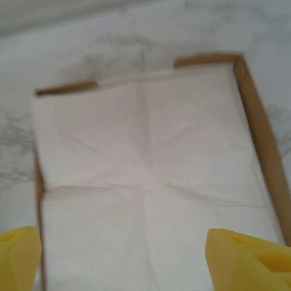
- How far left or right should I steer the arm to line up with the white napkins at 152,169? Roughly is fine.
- right 27 mm
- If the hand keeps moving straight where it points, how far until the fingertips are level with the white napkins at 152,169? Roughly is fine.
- about 122 mm
